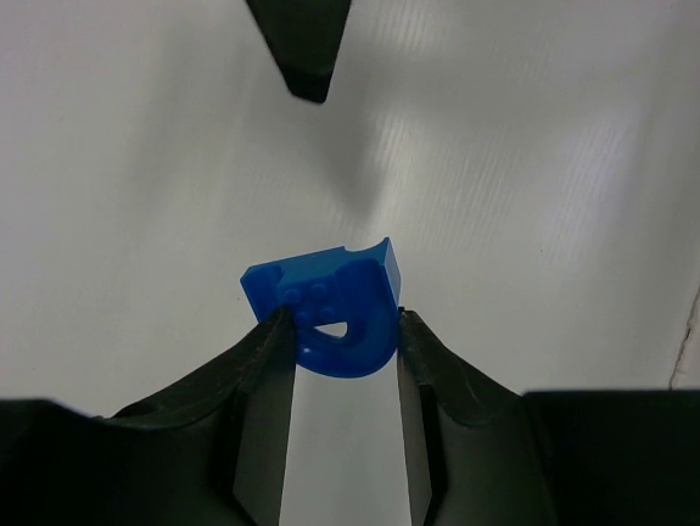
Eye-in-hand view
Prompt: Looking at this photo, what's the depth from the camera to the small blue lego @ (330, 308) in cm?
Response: 13.8 cm

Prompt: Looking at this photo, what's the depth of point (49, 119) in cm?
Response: 36.3 cm

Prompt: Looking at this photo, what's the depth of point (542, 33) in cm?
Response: 34.6 cm

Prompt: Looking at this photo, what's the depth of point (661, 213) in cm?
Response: 34.6 cm

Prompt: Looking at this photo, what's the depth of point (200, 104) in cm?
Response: 35.8 cm

